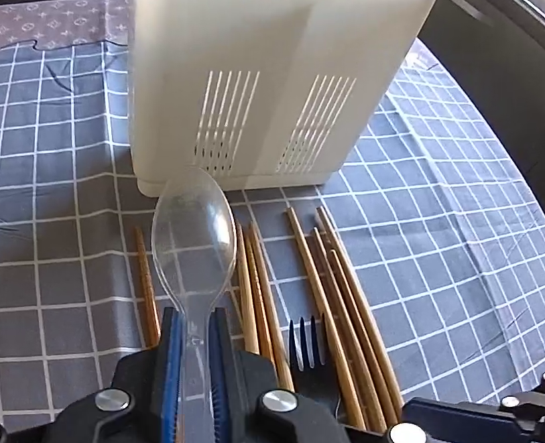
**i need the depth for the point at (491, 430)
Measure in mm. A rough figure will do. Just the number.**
136

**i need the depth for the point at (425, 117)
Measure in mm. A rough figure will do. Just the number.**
380

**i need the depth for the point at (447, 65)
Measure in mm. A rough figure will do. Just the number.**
807

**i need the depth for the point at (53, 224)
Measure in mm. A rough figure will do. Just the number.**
211

